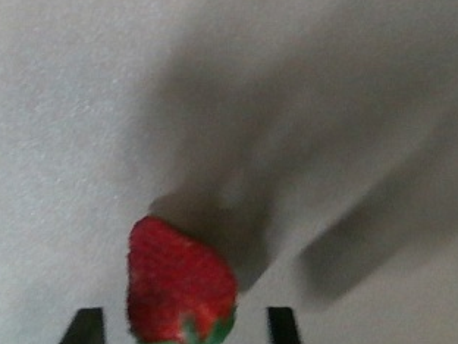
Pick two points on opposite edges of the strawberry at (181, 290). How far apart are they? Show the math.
Actual size ~ 2.9 cm
Edge pixels: (128, 290), (237, 290)
Size in pixels = 237 - 128 = 109 px
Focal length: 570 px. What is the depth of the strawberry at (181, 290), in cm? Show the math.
Depth = focal length * actual size / size in pixels = 570 * 2.9 / 109 = 15.2 cm
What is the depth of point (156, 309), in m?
0.146
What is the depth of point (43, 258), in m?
0.181
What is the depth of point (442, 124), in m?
0.145
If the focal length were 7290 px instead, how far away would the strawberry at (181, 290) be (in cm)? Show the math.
Depth = focal length * actual size / size in pixels = 7290 * 2.9 / 109 = 194.0 cm
